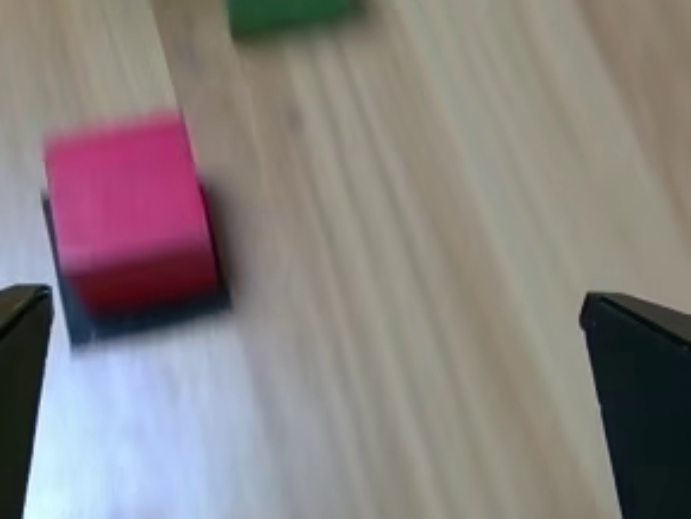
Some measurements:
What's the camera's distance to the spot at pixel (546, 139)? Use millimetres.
293
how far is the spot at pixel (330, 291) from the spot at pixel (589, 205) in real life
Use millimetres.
81
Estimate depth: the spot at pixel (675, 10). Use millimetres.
312
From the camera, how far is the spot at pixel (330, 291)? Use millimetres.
270
